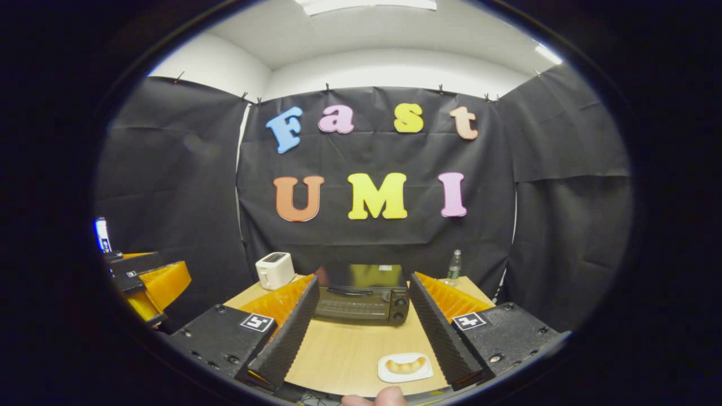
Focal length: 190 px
Who is nearer to the camera, the spot at 422,110 or the spot at 480,297? the spot at 480,297
How far is the spot at 487,145 from where the picture was taken (cm)? Round it. roughly 97 centimetres
Which of the spot at 312,120 and the spot at 227,212 is the camera farther from? the spot at 312,120
what is distance between the spot at 480,297 and the spot at 422,110
Measure in cm. Round it. roughly 132 centimetres
What is the distance between the camera and the spot at 381,108 (cm)? Round it. roughly 105 centimetres
